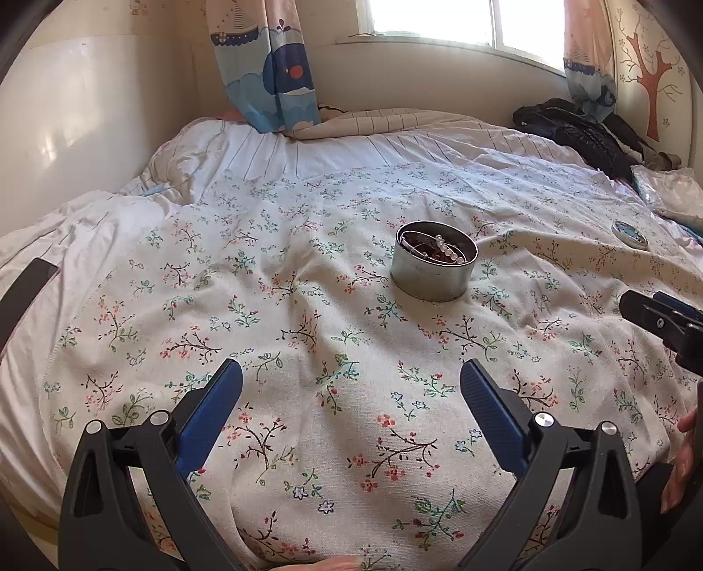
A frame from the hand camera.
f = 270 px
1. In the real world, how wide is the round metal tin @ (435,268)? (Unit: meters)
roughly 0.090 meters
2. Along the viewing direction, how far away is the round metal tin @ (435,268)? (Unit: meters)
roughly 0.265 meters
